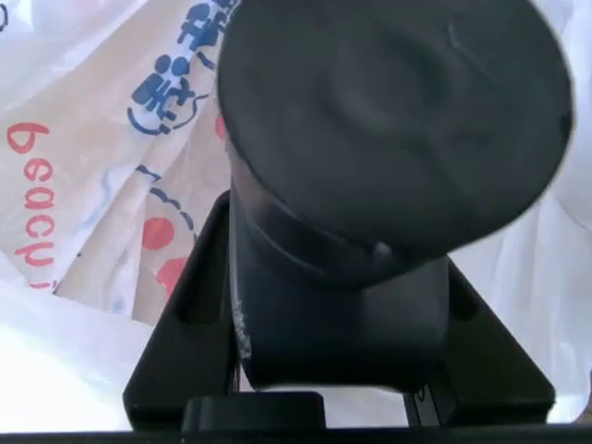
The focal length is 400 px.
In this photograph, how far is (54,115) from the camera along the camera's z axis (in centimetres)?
16.7

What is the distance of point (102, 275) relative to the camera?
0.18 metres

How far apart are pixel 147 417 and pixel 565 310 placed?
0.445ft

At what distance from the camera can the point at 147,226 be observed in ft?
0.63

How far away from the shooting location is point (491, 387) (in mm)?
73

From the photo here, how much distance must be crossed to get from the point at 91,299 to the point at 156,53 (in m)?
0.12

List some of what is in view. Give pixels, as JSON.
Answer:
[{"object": "black cylinder", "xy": [384, 111]}]

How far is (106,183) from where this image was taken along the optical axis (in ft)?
0.60

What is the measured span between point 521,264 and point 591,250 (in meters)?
0.02

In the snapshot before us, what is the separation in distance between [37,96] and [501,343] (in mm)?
183

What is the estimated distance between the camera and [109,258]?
18.1cm

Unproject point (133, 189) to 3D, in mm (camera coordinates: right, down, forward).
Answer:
(-77, -16, 189)

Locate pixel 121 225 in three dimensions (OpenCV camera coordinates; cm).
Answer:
(-8.2, 0.1, 18.5)

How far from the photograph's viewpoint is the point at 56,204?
17.3 cm

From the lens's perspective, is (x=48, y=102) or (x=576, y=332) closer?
(x=576, y=332)

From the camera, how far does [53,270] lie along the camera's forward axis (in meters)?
0.17

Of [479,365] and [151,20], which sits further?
[151,20]
